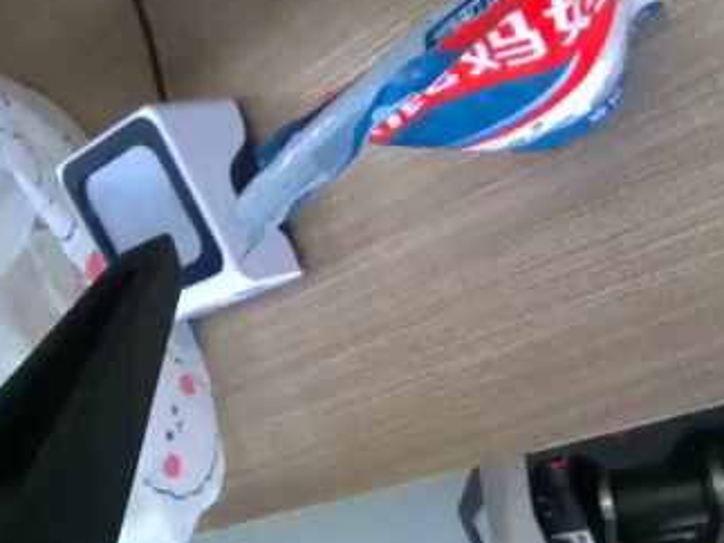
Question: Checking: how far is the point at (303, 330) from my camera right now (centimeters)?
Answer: 43.4 cm

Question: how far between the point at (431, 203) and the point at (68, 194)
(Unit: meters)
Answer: 0.217 m

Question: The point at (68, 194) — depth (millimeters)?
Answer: 440 mm

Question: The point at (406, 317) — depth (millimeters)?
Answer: 394 mm

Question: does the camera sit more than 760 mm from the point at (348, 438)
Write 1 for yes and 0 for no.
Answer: 0

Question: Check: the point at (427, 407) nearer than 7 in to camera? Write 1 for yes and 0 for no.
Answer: 0

